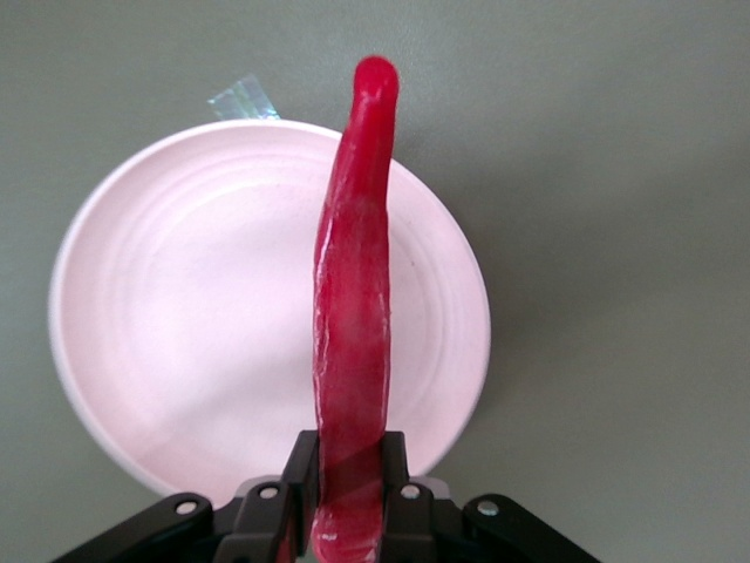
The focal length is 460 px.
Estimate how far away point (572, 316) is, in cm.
24.4
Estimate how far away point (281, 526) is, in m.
0.101
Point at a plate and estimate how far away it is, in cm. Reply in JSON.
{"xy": [181, 293], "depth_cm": 22.5}
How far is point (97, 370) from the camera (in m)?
0.219
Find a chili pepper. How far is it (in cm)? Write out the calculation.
Location: (353, 284)
Opposite edges: (314, 308), (389, 310)
Size in the image = √((389 - 314)² + (310 - 308)²) = 75 px
Physical size ≈ 2.3 cm
Depth = focal length · physical size / size in the image = 460 · 2.3 / 75 = 14.1 cm
